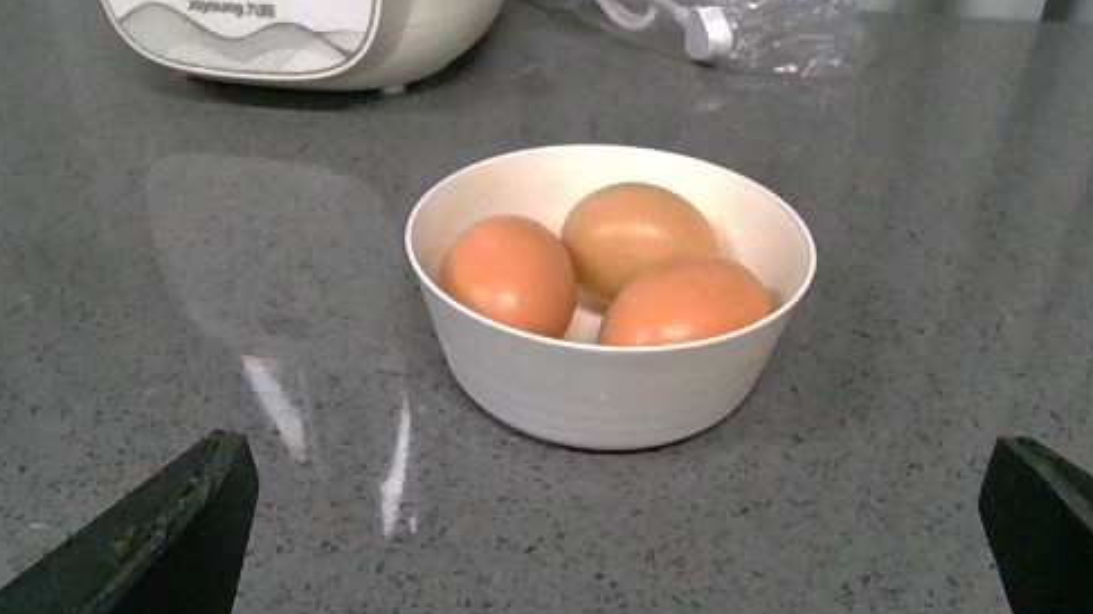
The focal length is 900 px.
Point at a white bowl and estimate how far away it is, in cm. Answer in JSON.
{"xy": [570, 392], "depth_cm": 22.8}
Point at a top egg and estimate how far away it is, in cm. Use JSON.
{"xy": [626, 230], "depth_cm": 27.9}
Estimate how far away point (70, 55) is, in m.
0.536
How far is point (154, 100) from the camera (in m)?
0.471
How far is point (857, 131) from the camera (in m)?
0.458
